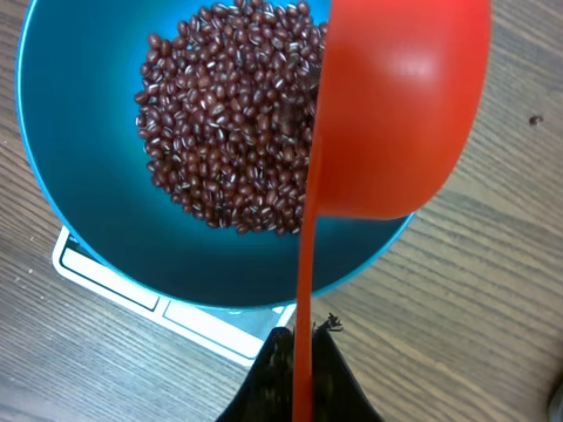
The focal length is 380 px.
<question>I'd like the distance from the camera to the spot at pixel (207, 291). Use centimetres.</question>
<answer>16.5 cm</answer>
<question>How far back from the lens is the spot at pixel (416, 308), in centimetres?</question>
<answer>25.7 cm</answer>
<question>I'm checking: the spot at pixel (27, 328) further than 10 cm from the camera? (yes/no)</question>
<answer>yes</answer>
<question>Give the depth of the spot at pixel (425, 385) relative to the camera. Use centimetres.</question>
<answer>26.4 cm</answer>
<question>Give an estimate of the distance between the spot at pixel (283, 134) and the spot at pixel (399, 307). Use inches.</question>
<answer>5.9 in</answer>
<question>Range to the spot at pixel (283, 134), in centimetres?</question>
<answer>19.0 cm</answer>
